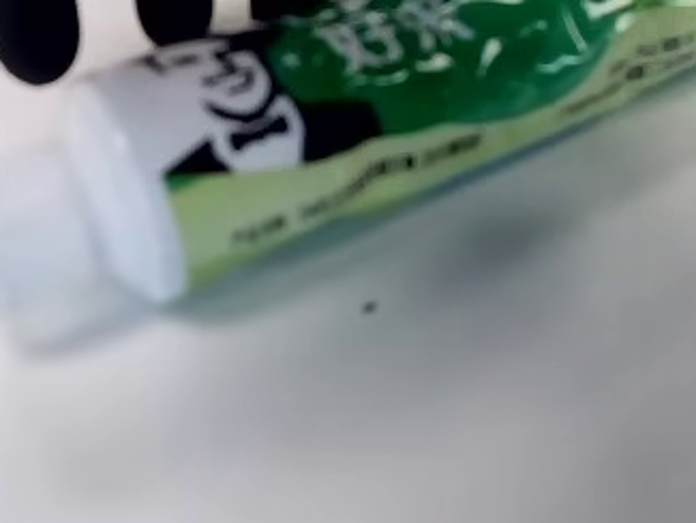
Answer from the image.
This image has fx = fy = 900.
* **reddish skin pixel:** not visible
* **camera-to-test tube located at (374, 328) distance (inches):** not in the image
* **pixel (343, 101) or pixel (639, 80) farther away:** pixel (639, 80)
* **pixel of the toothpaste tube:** (410, 86)
